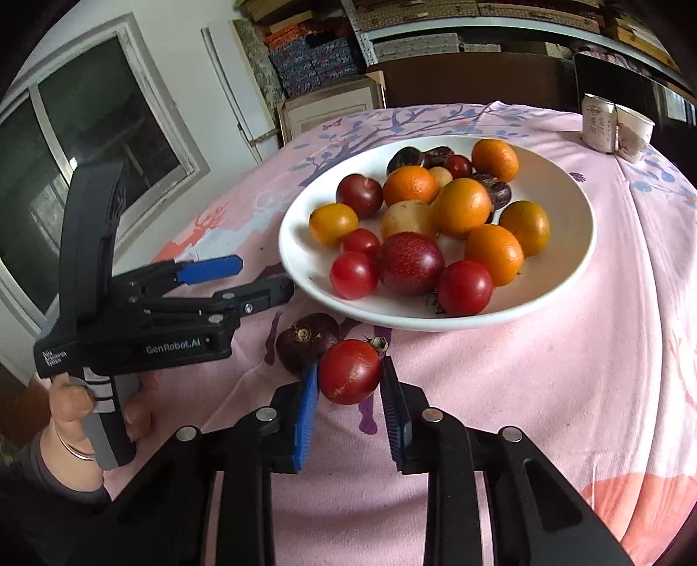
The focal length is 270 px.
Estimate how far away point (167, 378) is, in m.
0.191
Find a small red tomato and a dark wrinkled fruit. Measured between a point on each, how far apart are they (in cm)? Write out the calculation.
Small red tomato: at (349, 368), depth ≈ 11.5 cm
Dark wrinkled fruit: at (301, 345), depth ≈ 15.3 cm
Gap in the image plane ≈ 2.9 cm
Depth gap = 15.3 - 11.5 = 3.8 cm
Total distance = sqrt(gap in the image plane^2 + depth gap^2) = sqrt(2.9^2 + 3.8^2) = 4.8 cm
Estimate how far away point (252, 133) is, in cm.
124.2
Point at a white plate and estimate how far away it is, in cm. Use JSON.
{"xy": [548, 274], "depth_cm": 12.7}
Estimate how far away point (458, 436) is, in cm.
6.4
